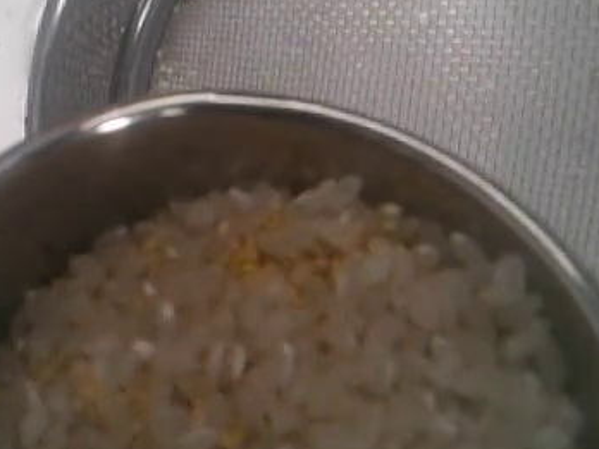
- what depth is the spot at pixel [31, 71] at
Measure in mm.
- about 246 mm
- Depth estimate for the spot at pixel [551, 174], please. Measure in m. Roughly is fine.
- about 0.22 m
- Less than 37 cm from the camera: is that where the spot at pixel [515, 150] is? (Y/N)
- Y
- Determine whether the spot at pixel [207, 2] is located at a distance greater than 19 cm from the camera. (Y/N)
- Y
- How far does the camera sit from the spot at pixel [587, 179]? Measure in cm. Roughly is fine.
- about 22 cm
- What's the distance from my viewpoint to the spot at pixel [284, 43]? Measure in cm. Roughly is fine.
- about 26 cm
